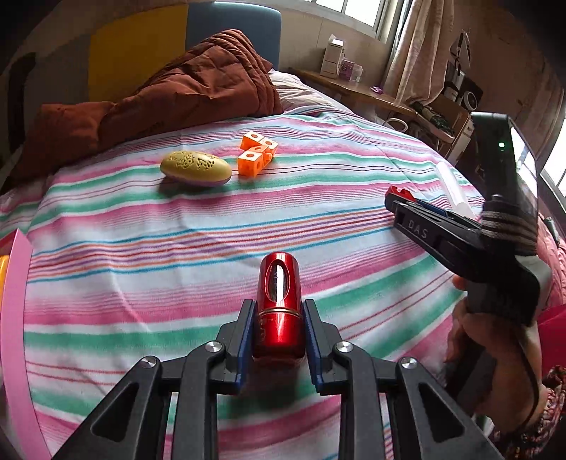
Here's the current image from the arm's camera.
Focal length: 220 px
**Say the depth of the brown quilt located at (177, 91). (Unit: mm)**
227 millimeters.

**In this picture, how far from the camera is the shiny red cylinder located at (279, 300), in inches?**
4.2 inches.

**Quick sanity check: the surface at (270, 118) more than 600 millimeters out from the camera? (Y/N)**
N.

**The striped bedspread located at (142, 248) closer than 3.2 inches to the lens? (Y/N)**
N.

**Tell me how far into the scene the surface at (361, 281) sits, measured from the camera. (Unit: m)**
0.161 meters.

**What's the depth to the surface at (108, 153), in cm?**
21.1 centimeters.

